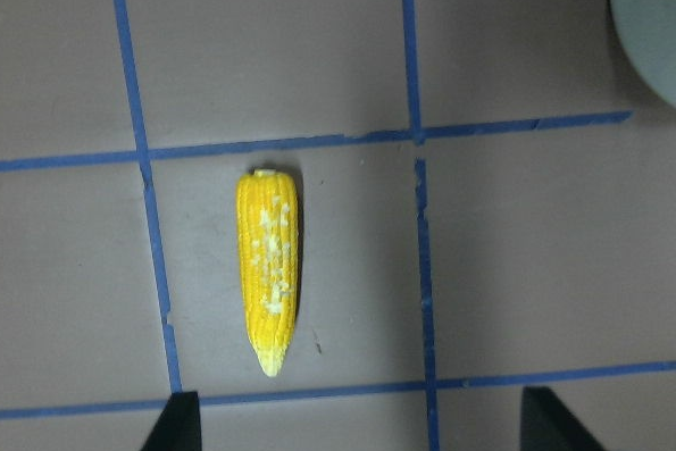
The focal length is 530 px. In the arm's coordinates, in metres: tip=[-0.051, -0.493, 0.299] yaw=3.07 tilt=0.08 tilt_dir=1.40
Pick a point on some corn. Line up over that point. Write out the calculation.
Corn: at (265, 191)
Going straight down, the gripper lands at: (332, 211)
Offset right in the image ~ -0.056 m
Offset up in the image ~ 0.025 m
Image right, in the arm's axes = (cos(yaw), sin(yaw)) = (cos(3.07), sin(3.07)) = (-0.997, 0.072)
Image up, in the arm's axes = (-sin(yaw), cos(yaw)) = (-0.072, -0.997)
Move = offset right * image right + offset up * image up = -0.056 * (-0.997, 0.072) + 0.025 * (-0.072, -0.997) = (0.054, -0.029) m
Goal = tip + move = (-0.051, -0.493) + (0.054, -0.029) = (0.003, -0.522) m
Length of the move = sqrt(0.054**2 + (-0.029)**2) = 0.061 m
Lined up already (within 0.02 m)? 0.061 >= 0.02, so no
